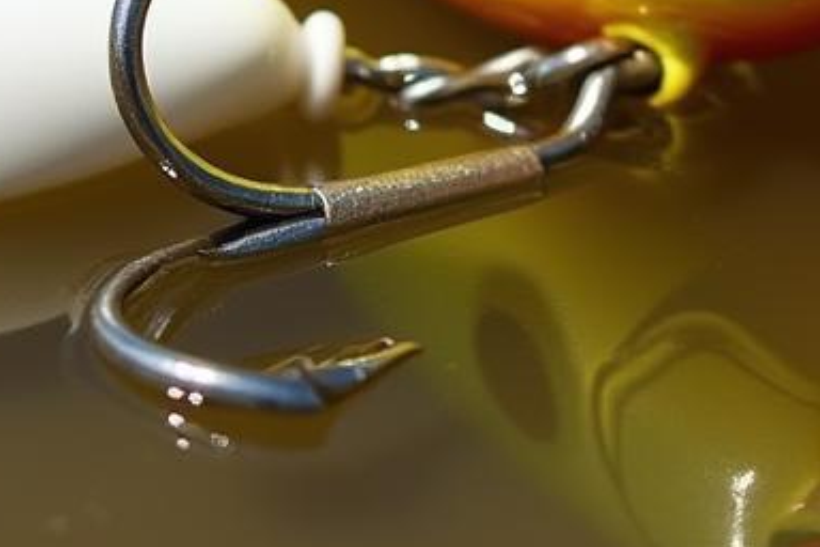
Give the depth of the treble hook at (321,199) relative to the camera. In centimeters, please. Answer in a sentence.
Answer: Seen from the camera, the treble hook at (321,199) lies at a depth of 19.9 centimeters.
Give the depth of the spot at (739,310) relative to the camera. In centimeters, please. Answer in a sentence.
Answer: Seen from the camera, the spot at (739,310) lies at a depth of 20.1 centimeters.
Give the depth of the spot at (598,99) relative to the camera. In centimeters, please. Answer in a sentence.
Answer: Seen from the camera, the spot at (598,99) lies at a depth of 20.5 centimeters.
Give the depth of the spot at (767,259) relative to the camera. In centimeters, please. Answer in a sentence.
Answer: Seen from the camera, the spot at (767,259) lies at a depth of 20.4 centimeters.
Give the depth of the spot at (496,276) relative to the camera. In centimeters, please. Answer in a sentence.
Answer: Seen from the camera, the spot at (496,276) lies at a depth of 20.3 centimeters.
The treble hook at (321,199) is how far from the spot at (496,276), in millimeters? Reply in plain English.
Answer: Straight-line distance, the spot at (496,276) to the treble hook at (321,199): 10 millimeters.
